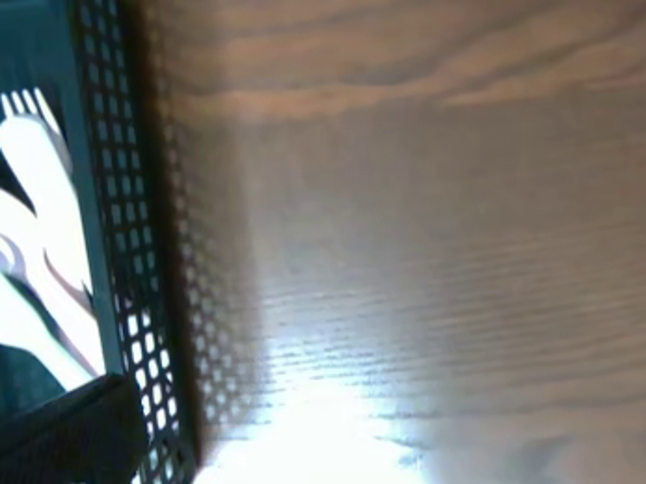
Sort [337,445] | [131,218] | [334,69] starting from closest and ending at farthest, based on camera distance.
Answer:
[131,218]
[334,69]
[337,445]

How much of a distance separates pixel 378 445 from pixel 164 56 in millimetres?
232

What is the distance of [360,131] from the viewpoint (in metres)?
0.309

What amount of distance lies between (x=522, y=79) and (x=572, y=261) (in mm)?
97

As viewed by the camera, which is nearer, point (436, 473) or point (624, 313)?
point (624, 313)

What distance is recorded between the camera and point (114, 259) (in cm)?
26.4

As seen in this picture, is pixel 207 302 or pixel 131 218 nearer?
pixel 131 218

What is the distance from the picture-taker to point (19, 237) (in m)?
0.326

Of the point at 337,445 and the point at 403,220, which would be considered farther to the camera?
the point at 337,445

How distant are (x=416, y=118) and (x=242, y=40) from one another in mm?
97

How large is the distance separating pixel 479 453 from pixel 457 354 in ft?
0.180

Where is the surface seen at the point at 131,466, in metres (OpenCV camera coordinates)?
(-0.030, 0.036, 0.104)

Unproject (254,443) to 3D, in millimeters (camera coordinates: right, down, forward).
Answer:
(-35, 107, 338)

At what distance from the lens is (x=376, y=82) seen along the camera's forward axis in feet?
0.999

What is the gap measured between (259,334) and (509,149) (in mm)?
162

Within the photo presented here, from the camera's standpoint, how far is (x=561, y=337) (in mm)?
303

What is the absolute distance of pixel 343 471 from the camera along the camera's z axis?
0.332 metres

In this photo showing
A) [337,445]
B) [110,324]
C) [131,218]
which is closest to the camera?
[110,324]

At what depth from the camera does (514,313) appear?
306mm

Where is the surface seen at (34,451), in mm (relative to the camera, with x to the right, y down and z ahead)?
(-35, 26, 82)

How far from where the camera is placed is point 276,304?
327 millimetres

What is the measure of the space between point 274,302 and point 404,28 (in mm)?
157

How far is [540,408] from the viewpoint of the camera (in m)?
0.309
